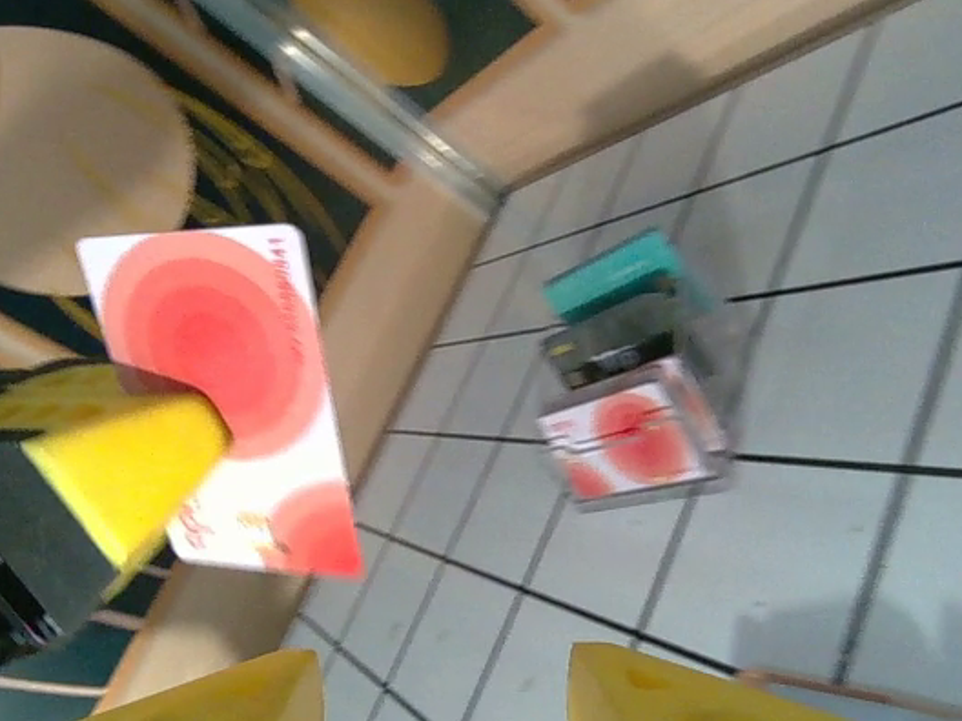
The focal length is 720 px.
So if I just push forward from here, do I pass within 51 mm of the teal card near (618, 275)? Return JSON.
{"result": false}
